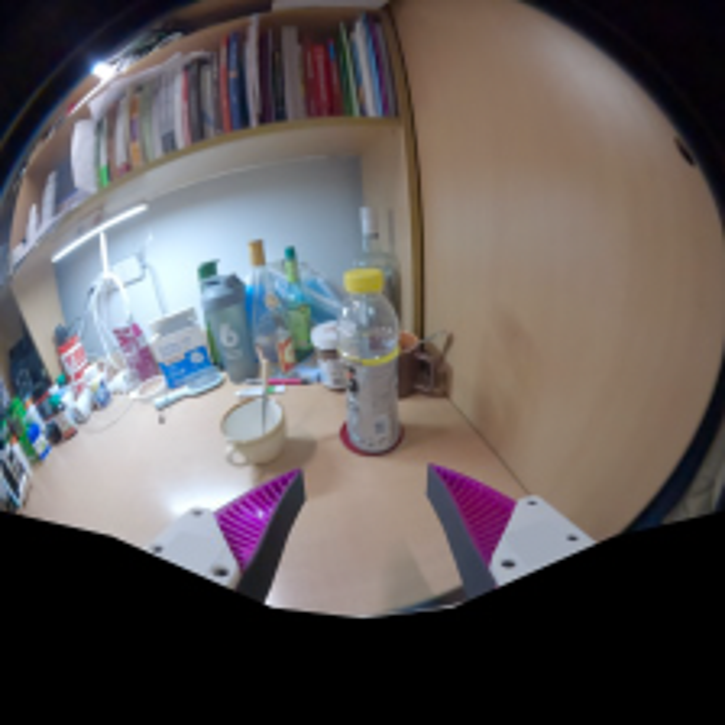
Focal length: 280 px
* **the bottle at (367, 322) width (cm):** 6
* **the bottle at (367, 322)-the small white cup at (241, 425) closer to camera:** bottle
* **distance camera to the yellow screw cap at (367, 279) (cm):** 29
